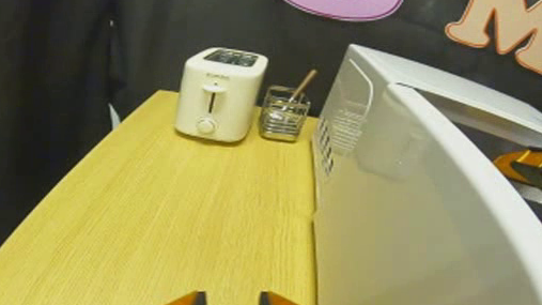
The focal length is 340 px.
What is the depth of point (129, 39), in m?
0.661
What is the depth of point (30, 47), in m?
0.452
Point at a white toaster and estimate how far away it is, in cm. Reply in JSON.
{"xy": [221, 77], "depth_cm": 50.5}
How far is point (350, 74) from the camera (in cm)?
48.1
